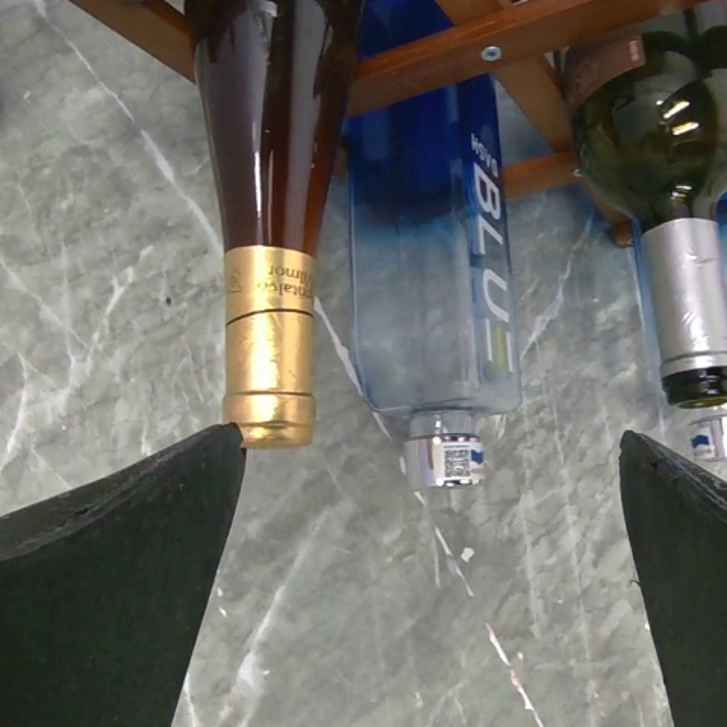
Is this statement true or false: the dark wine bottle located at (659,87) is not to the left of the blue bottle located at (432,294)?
True.

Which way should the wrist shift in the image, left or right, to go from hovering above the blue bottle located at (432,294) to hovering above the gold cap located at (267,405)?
Left.

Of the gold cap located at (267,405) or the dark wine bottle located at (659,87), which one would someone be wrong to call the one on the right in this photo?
The gold cap.

